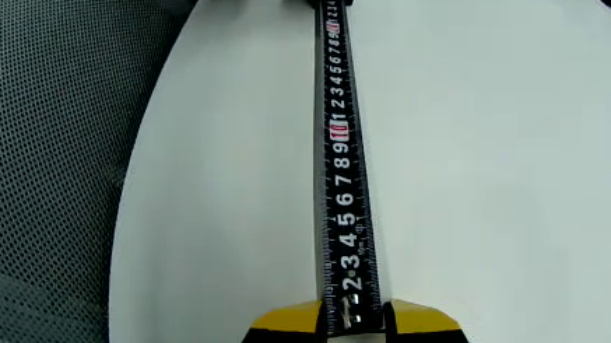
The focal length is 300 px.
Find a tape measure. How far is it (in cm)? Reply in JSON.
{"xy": [353, 301], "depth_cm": 11.4}
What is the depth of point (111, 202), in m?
0.169
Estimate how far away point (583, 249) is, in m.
0.132
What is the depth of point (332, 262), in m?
0.122
